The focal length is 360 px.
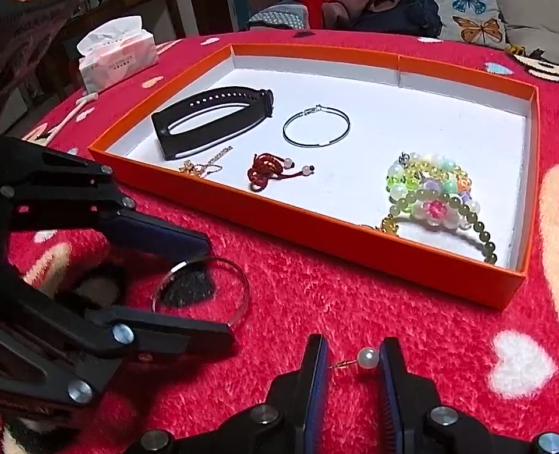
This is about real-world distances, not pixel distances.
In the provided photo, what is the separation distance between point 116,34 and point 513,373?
0.622m

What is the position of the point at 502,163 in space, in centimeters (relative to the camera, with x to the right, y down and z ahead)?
(14.1, -4.4, 19.5)

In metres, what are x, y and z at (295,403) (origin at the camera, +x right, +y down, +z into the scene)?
(0.003, 0.045, 0.084)

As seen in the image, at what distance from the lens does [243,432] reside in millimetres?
73

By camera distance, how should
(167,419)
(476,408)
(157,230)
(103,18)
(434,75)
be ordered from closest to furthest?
(476,408)
(167,419)
(157,230)
(434,75)
(103,18)

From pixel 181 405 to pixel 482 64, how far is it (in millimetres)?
395

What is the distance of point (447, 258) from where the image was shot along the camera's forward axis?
0.128m

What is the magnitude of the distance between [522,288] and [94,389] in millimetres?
180

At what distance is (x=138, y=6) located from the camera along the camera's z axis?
1.957 m

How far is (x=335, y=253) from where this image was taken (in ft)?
0.558

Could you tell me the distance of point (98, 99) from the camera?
448mm

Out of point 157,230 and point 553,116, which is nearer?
point 157,230

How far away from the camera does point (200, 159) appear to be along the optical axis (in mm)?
255

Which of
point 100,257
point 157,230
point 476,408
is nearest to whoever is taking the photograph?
point 476,408

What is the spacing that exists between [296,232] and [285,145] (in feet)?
0.303

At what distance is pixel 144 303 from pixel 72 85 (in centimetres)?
325.2

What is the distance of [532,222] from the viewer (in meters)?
0.128

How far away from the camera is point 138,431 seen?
12.9cm

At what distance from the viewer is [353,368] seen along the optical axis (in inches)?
5.30

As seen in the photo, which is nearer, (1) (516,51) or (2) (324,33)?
(2) (324,33)

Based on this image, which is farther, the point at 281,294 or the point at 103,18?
the point at 103,18

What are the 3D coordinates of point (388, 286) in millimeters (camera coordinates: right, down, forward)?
(50, 27, 158)

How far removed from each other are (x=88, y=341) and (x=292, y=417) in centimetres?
6.8
